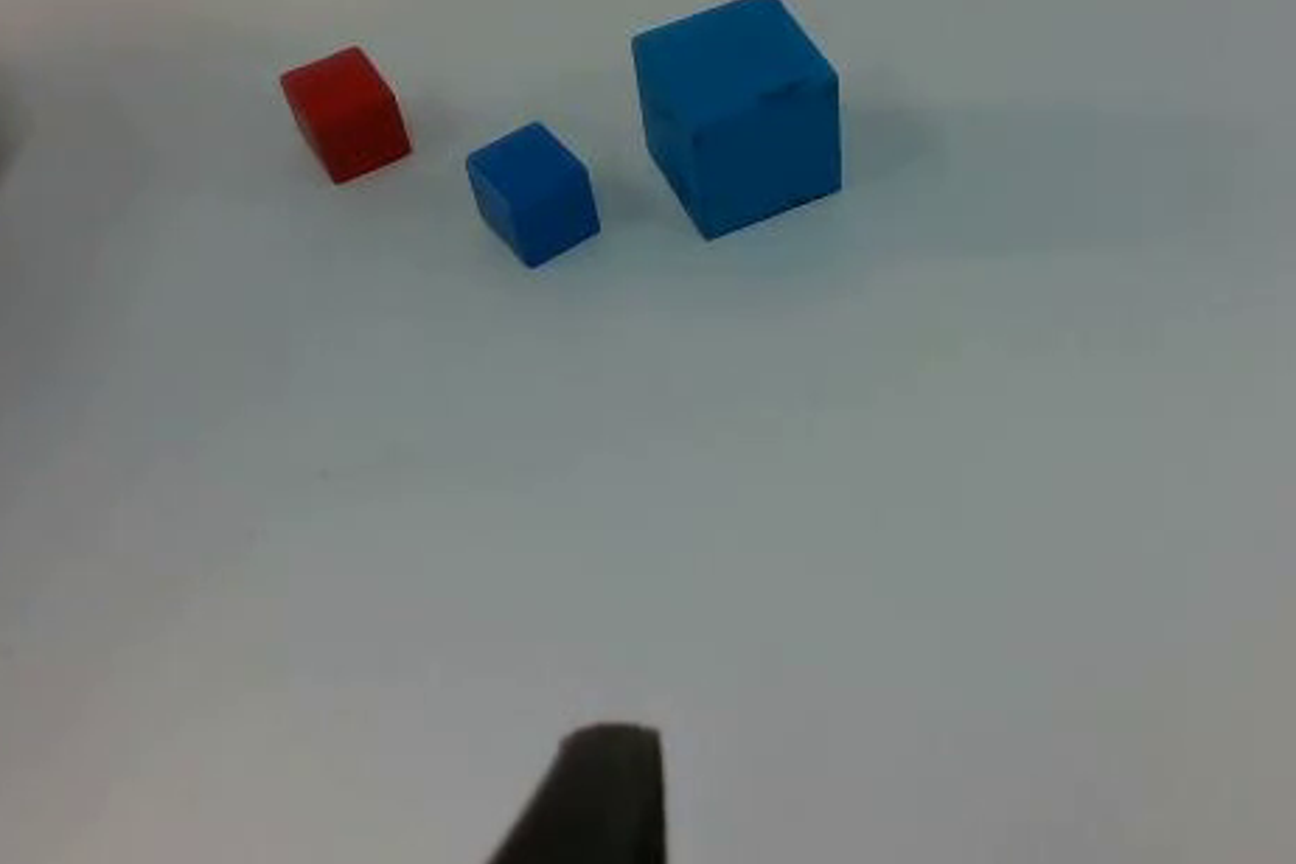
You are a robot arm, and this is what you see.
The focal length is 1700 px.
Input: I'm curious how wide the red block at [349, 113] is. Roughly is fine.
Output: About 3 cm, judging by the image.
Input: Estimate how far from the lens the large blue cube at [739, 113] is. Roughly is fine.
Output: The depth is 51 cm.
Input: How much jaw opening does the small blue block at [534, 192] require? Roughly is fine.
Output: Something like 4 cm.
